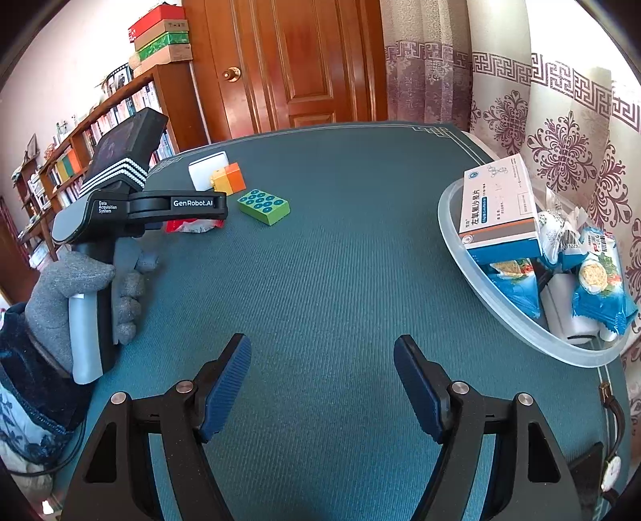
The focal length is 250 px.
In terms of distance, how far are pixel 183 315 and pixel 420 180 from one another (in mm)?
299

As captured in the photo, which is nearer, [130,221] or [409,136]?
[130,221]

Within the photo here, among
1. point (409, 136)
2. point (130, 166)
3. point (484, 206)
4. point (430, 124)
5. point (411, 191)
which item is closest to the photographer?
point (130, 166)

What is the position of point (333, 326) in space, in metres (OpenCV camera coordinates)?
(0.008, 0.036, 0.159)

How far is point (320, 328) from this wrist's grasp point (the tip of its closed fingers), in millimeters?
30

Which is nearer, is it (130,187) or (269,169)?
(130,187)

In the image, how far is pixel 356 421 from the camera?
0.382 feet

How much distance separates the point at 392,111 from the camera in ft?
1.938

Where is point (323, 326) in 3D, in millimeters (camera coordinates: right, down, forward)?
(1, 37, 160)

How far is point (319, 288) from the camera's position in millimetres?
182

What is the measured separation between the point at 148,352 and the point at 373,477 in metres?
0.185

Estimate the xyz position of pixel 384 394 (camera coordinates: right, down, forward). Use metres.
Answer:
(0.036, 0.070, 0.125)

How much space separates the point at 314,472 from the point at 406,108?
26.27 inches

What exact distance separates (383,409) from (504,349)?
0.091 metres

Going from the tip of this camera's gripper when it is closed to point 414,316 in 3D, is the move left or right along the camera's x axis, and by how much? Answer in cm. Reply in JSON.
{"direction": "right", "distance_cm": 6.2}

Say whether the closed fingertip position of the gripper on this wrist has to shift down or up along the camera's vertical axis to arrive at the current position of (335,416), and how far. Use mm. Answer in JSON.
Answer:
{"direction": "down", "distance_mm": 44}

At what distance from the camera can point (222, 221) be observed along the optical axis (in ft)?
0.845

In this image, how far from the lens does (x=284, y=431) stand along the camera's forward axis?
0.116m

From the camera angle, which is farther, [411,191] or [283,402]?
[411,191]

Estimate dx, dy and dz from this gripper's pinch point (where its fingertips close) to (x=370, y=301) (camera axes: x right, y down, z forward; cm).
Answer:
(3.3, -1.6, 4.0)

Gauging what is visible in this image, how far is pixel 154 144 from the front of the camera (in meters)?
0.144

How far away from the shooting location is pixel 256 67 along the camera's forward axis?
724 mm

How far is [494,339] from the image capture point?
132mm

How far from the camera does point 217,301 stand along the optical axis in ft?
0.609

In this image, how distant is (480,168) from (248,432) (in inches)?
10.74

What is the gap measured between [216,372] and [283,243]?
158 millimetres

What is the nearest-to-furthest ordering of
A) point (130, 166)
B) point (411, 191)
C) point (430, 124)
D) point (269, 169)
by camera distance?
point (130, 166) → point (411, 191) → point (269, 169) → point (430, 124)
